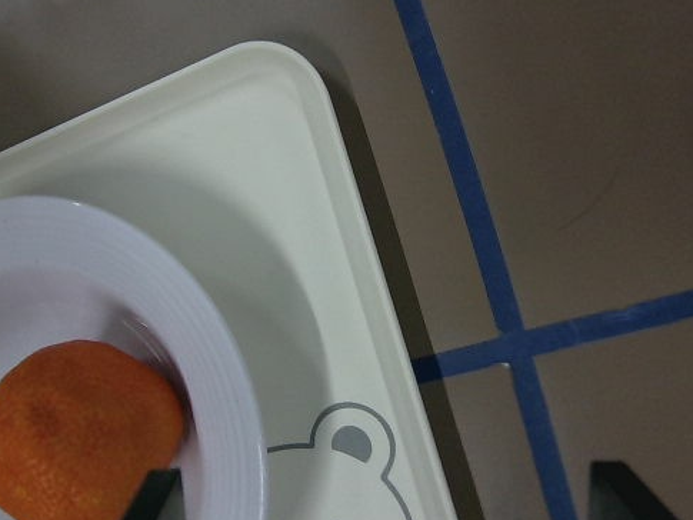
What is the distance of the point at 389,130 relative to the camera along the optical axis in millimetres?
257

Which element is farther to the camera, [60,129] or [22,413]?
[60,129]

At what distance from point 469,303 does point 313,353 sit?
66 mm

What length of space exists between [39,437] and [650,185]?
23.0 centimetres

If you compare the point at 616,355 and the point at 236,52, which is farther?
the point at 236,52

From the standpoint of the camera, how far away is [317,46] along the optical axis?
0.865 feet

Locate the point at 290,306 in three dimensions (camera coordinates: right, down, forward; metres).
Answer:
(-0.023, 0.019, 0.269)

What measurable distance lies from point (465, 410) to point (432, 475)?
0.03 m

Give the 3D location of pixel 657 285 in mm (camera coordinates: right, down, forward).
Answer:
(108, 9, 231)

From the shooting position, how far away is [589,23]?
23.4cm

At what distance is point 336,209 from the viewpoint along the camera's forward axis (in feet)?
0.86

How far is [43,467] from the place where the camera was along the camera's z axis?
22.9cm

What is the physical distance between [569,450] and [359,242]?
108 mm

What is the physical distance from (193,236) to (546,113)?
0.494 feet

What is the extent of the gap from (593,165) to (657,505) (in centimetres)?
13.9

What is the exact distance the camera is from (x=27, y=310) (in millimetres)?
284

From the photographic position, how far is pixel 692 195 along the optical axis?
0.23 m

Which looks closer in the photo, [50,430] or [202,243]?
[50,430]

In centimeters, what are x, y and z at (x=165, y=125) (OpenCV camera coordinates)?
(-7.8, -5.8, 28.3)

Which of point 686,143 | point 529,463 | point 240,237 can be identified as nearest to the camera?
point 686,143

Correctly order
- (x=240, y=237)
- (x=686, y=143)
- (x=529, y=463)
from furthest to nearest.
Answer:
(x=240, y=237), (x=529, y=463), (x=686, y=143)

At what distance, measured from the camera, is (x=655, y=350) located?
232 mm

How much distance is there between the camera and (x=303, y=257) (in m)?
0.27
